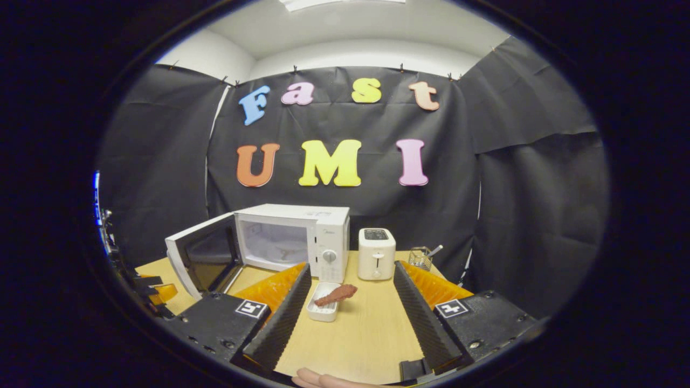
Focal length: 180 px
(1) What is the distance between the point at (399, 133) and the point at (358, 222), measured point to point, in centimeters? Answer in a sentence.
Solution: The vector from the point at (399, 133) to the point at (358, 222) has a length of 63.3 centimetres.
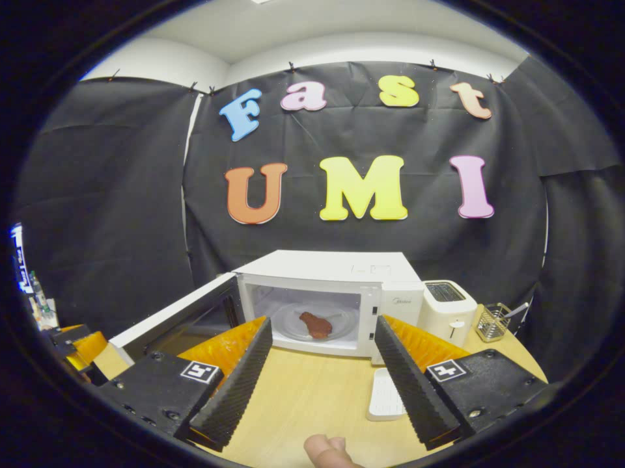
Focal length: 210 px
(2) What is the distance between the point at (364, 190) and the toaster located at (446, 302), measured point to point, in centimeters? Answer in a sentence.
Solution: The vector from the point at (364, 190) to the toaster located at (446, 302) has a length of 57.4 centimetres.
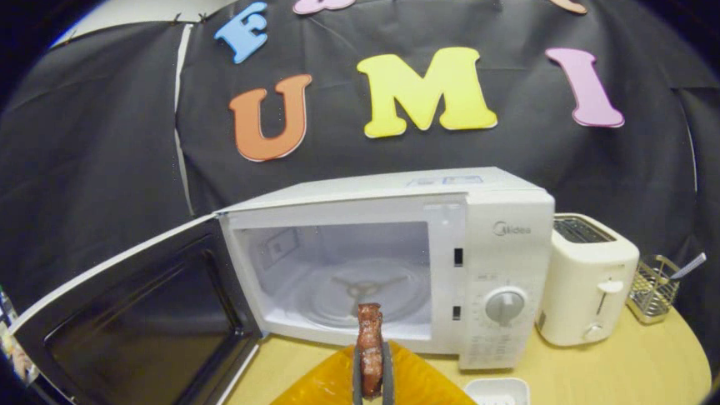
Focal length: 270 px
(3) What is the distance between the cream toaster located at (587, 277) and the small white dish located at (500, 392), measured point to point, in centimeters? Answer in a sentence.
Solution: The vector from the cream toaster located at (587, 277) to the small white dish located at (500, 392) has a length of 18.8 centimetres.
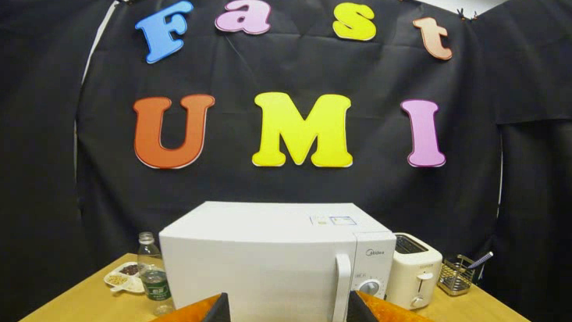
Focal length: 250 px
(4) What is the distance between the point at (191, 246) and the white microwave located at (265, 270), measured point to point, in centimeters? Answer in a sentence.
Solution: The vector from the point at (191, 246) to the white microwave located at (265, 270) has a length of 12.2 centimetres.
